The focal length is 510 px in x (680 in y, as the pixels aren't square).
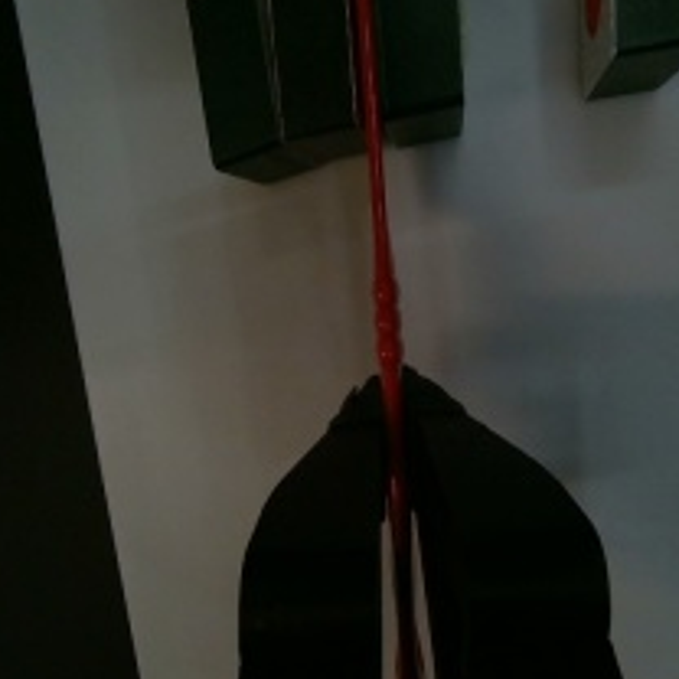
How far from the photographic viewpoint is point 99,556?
219 mm

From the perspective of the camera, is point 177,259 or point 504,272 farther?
point 177,259

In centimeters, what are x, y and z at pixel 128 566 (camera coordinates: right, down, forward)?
(-8.7, 7.0, 21.4)

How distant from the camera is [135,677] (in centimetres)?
22.2

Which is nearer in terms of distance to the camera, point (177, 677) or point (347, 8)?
point (347, 8)

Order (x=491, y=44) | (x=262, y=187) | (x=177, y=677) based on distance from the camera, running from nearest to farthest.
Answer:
(x=491, y=44) → (x=262, y=187) → (x=177, y=677)

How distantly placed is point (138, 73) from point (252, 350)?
0.084m

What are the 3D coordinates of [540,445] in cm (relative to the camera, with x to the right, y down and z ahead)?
(6.6, 2.6, 16.4)

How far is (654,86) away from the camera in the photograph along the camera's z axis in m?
0.138

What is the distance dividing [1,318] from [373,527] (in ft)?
0.656

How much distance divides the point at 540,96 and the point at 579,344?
5.8 cm

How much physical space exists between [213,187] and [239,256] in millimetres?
20

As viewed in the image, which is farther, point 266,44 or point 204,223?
point 204,223

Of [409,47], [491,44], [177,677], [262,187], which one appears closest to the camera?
[409,47]

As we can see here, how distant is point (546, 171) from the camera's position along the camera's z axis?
15.3cm

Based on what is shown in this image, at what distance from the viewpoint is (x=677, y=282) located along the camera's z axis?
147 millimetres

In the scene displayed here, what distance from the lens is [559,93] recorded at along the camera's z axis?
149 millimetres

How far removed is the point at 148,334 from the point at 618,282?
16.5 cm

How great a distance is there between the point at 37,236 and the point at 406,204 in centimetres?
14.5

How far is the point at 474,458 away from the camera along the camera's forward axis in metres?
0.092

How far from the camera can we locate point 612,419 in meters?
0.157

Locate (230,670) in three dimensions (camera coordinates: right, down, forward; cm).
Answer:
(-4.4, 10.1, 20.7)

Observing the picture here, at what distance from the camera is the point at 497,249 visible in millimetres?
160
